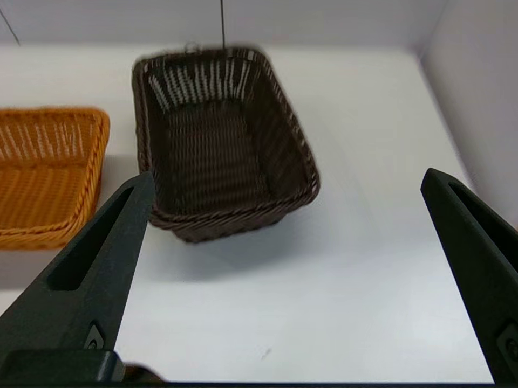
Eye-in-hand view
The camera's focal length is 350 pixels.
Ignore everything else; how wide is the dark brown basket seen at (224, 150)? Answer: 20.1 cm
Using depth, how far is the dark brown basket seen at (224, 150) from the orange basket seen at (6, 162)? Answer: 31.3 cm
